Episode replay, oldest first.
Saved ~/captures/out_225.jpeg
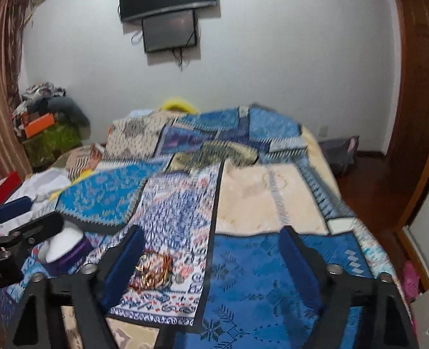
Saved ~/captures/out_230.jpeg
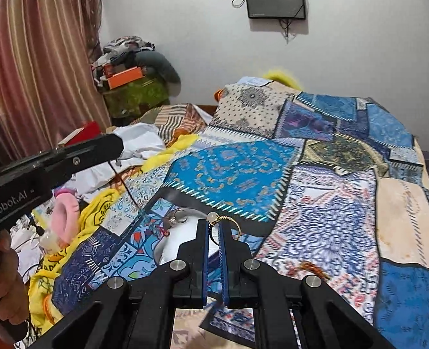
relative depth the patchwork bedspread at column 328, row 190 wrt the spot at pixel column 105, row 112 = -131.2 centimetres
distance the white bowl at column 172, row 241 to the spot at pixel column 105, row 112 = 179.3 centimetres
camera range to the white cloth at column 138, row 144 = 85.5 centimetres
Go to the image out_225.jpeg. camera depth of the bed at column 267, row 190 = 35.6 centimetres
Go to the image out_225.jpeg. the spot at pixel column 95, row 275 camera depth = 6.6 centimetres
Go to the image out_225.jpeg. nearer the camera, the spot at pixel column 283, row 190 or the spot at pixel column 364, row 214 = The spot at pixel column 283, row 190
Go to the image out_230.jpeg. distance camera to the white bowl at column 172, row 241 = 25.5 centimetres
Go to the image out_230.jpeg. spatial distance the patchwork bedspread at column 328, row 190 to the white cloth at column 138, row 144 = 79.1 centimetres
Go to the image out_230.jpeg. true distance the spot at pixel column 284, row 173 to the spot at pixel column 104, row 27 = 236.2 centimetres
